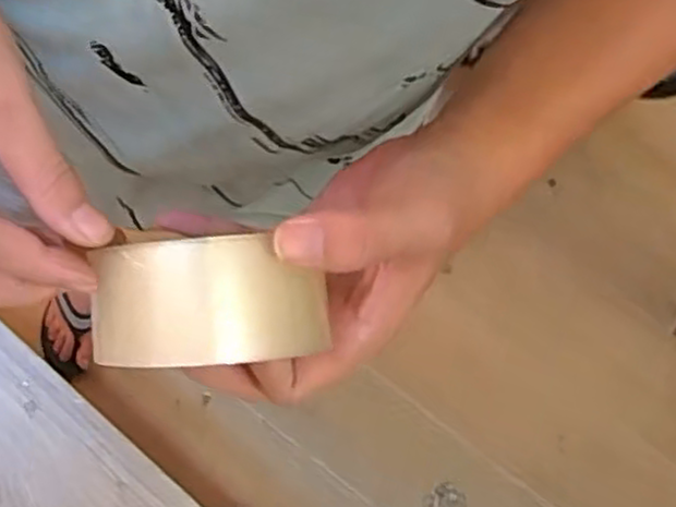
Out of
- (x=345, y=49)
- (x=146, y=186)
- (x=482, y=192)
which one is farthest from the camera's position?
(x=146, y=186)

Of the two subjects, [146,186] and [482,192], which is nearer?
[482,192]

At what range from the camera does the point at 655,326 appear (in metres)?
1.580

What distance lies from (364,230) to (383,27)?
7.3 centimetres

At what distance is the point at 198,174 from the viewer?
0.409m

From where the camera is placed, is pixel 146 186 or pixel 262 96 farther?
pixel 146 186

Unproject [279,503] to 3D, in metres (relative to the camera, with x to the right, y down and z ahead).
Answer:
(-0.106, 0.423, 1.356)

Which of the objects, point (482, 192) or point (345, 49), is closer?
point (345, 49)

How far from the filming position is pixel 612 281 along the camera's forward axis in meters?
1.587

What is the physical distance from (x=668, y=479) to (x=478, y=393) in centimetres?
32.6

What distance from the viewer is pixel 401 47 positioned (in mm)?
312

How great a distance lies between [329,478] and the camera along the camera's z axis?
1396 mm

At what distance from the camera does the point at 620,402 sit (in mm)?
1526

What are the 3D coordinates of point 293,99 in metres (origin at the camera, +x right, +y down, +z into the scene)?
(-0.021, -0.065, 0.340)

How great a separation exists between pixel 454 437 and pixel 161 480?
90.5 cm

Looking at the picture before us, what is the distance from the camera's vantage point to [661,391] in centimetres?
154.3

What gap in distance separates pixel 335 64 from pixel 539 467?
1264 mm

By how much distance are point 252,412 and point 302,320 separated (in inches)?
42.72

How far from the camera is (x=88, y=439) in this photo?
1.991 ft

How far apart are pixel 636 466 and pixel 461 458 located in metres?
0.282

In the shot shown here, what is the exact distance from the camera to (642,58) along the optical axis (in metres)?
0.385

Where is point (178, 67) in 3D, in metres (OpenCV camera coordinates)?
(-0.066, -0.077, 0.321)

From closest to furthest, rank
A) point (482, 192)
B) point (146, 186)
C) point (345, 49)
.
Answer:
point (345, 49)
point (482, 192)
point (146, 186)
